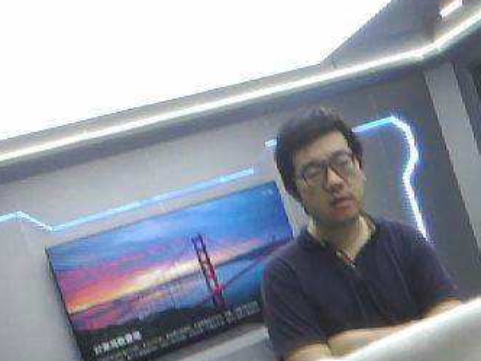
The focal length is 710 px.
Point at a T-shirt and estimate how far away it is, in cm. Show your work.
Location: (318, 296)
Edge pixels: (264, 302), (433, 252)
Size in the image = √((433 - 264)² + (302 - 252)²) = 176 px
Actual size ≈ 40.8 cm
Depth = focal length × actual size / size in the image = 710 × 40.8 / 176 = 164.6 cm
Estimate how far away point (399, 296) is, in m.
1.62
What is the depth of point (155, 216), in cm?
562.3
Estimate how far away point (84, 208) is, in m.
5.46
